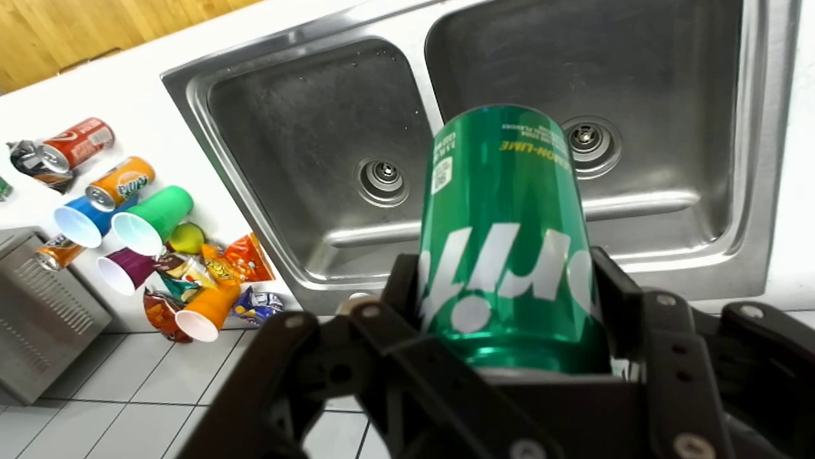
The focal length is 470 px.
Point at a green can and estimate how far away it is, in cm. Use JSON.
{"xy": [507, 289], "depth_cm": 11.7}
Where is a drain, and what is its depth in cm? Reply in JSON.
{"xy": [593, 134], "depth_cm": 73.4}
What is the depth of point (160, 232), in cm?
84.8
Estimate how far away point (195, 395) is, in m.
0.990
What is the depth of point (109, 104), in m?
0.833
